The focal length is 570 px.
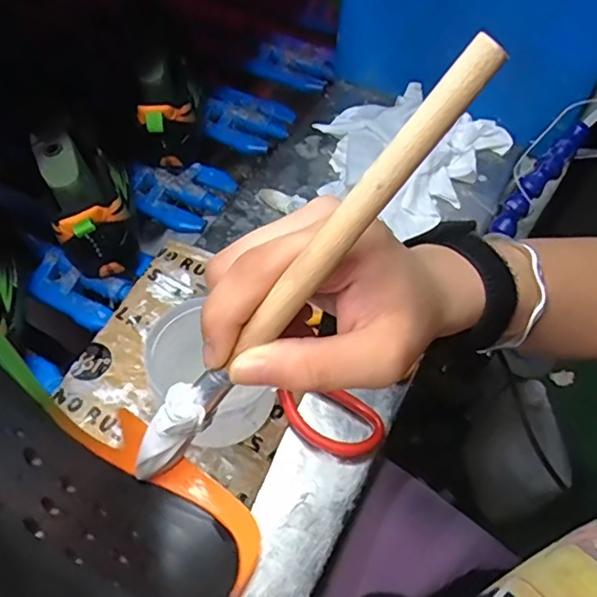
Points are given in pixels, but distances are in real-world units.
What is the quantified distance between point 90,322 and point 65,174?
14.3 cm

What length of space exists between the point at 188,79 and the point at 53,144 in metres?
0.22

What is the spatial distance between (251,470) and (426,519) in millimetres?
210

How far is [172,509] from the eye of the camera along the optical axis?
22.7 centimetres

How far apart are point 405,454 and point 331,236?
1.16 m

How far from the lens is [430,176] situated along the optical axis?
24.28 inches

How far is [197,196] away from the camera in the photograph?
63.0cm

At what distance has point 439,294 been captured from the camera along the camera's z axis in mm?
229

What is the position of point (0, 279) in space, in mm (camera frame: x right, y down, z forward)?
(-261, -17, 502)

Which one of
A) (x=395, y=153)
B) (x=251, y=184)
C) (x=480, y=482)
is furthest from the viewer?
(x=480, y=482)

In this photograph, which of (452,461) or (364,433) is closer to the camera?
(364,433)

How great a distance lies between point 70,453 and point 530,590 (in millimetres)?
192

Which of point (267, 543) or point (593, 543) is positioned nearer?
point (593, 543)

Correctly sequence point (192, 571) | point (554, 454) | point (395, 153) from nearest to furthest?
point (395, 153), point (192, 571), point (554, 454)

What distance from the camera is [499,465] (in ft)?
3.85

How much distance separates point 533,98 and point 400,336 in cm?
57.5

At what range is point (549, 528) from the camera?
3.700ft

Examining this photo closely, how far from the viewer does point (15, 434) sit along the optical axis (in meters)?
0.19

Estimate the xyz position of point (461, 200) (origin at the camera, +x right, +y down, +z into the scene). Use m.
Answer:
(0.172, -0.103, 0.605)

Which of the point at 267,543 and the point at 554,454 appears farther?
the point at 554,454

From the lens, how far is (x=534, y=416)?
1045mm

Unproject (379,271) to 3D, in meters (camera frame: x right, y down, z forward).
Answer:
(0.028, -0.009, 0.198)

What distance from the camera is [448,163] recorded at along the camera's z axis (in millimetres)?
638
